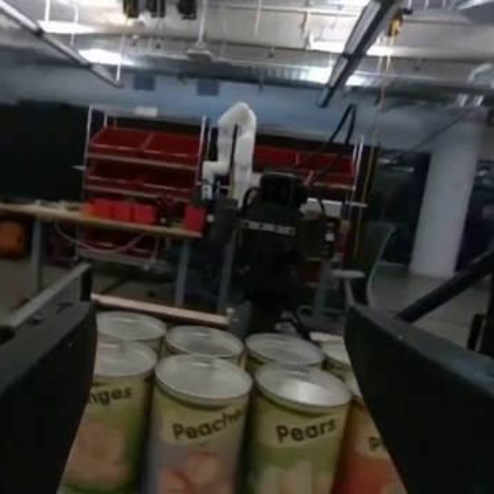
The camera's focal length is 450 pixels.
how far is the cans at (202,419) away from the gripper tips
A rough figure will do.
About 0.20m.
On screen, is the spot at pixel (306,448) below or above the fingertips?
Below.
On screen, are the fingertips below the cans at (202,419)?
No.
